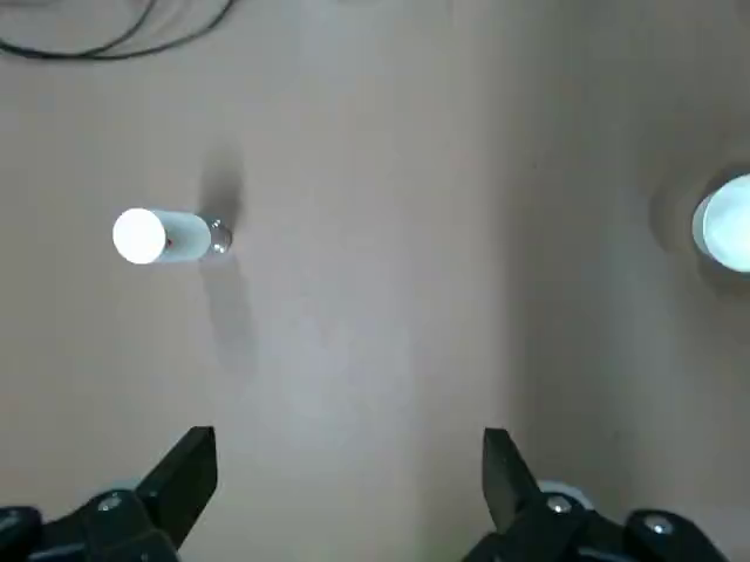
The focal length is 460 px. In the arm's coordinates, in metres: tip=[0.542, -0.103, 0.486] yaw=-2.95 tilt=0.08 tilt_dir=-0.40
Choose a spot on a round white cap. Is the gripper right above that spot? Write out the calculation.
Round white cap: at (138, 234)
Where the gripper would land: (401, 294)
Offset right in the picture ≈ -0.272 m
Offset up in the picture ≈ 0.082 m
Picture right, in the arm's axes = (cos(yaw), sin(yaw)) = (cos(-2.95), sin(-2.95)) = (-0.982, -0.190)
Picture up, in the arm's axes = (-sin(yaw), cos(yaw)) = (0.190, -0.982)
Move = offset right × picture right + offset up × picture up = -0.272 × (-0.982, -0.190) + 0.082 × (0.190, -0.982) = (0.283, -0.029) m
Goal = tip + move = (0.542, -0.103) + (0.283, -0.029) = (0.825, -0.132) m
Length of the move = √(0.283² + (-0.029)²) = 0.284 m
Lined up (within 0.02 m)? 0.284 ≥ 0.02, so no
